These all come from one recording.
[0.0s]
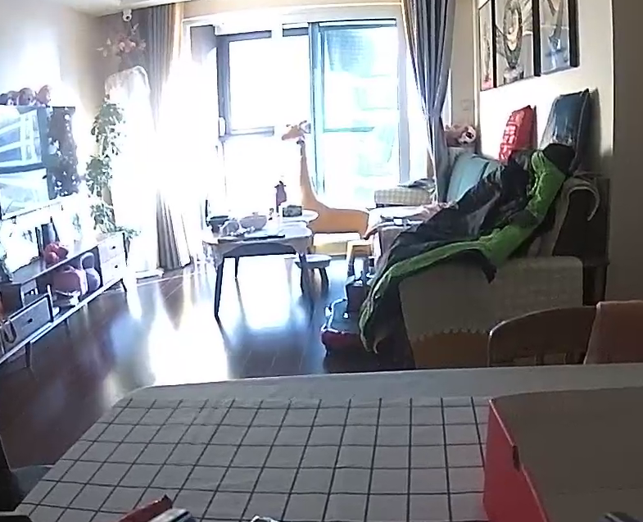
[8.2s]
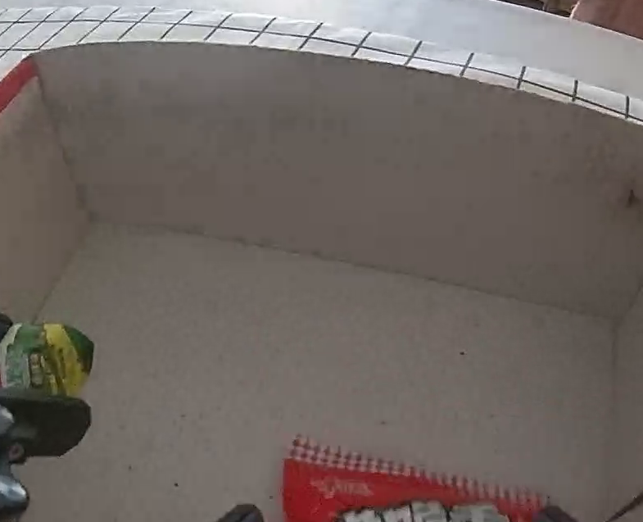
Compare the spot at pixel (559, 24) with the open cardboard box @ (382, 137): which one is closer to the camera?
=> The open cardboard box @ (382, 137).
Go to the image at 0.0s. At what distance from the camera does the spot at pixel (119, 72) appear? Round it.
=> Around 4.5 m.
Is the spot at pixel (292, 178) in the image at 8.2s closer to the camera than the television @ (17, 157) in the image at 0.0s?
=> Yes.
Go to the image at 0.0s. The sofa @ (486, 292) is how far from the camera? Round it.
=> Around 2.0 m.
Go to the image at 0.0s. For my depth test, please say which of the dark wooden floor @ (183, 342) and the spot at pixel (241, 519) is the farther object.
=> The dark wooden floor @ (183, 342).
